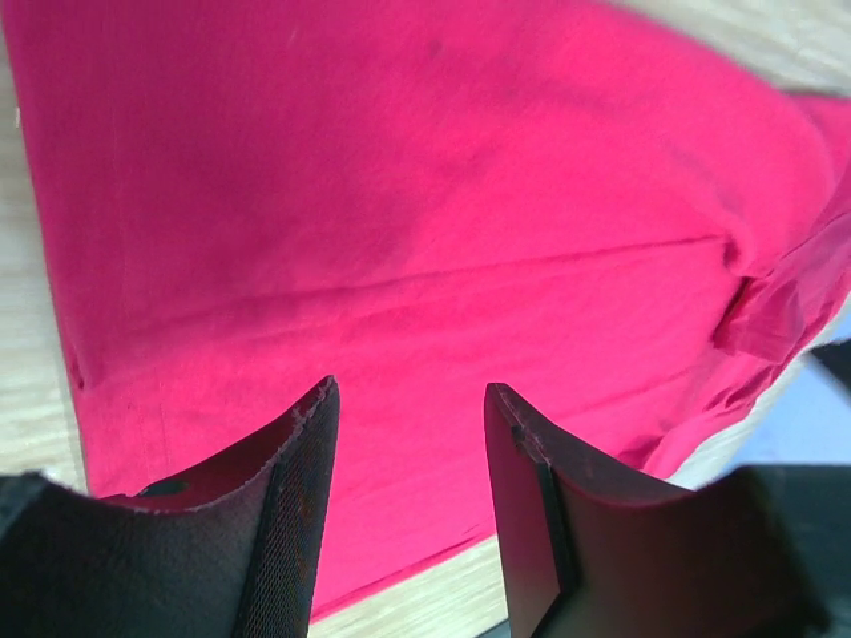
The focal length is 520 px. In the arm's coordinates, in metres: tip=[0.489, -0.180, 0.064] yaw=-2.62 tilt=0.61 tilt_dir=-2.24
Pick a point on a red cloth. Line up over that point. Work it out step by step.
Red cloth: pixel (427, 200)
Spot straight below the gripper: (343, 305)
Gap right in the picture ~ 0.033 m
Gap up in the picture ~ 0.032 m
Picture right, in the arm's axes = (cos(yaw), sin(yaw)) = (cos(-2.62), sin(-2.62)) = (-0.867, -0.498)
Picture up, in the arm's axes = (-sin(yaw), cos(yaw)) = (0.498, -0.867)
Move = gap right * picture right + gap up * picture up = 0.033 * (-0.867, -0.498) + 0.032 * (0.498, -0.867) = (-0.013, -0.044) m
Target = tip + move = (0.489, -0.180) + (-0.013, -0.044) = (0.476, -0.224) m
Length of the move = sqrt((-0.013)**2 + (-0.044)**2) = 0.046 m
Lined up before moving (within 0.02 m)? 0.046 >= 0.02, so no
